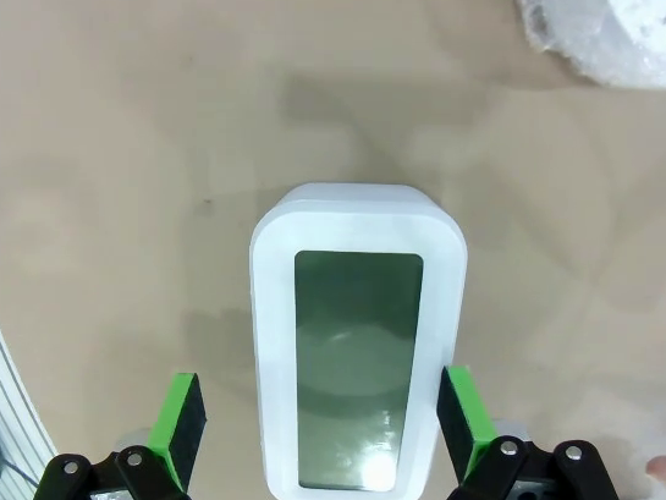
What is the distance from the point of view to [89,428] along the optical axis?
228 mm

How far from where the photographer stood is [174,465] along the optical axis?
99 millimetres

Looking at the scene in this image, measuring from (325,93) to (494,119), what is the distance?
0.069 m

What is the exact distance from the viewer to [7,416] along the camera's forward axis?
406mm

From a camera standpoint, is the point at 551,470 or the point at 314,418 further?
the point at 314,418

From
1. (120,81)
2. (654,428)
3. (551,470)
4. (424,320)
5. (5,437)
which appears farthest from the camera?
(5,437)

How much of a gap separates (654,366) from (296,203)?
22.2cm

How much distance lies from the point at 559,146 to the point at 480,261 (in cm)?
6.1

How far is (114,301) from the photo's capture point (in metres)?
0.199

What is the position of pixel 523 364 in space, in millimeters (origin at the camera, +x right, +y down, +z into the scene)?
(95, 56, 203)

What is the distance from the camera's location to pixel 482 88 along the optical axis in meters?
0.164

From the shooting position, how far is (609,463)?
22.7 cm

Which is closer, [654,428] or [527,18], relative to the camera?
[527,18]

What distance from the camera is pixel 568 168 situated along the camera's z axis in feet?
0.565

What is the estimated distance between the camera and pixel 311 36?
6.29 inches

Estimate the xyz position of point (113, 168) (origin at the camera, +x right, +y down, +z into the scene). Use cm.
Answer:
(-9.7, -3.7, 17.8)

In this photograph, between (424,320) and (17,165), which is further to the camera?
(17,165)

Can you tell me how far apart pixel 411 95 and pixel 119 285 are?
157mm

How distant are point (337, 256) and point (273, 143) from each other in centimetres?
6.2

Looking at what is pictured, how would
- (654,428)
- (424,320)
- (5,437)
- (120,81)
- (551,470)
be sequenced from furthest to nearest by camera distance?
(5,437)
(654,428)
(120,81)
(424,320)
(551,470)

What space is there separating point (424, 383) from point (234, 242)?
97 millimetres

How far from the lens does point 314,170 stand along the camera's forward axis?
0.177 metres

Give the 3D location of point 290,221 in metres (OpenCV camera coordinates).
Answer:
(-0.013, -0.009, 0.135)
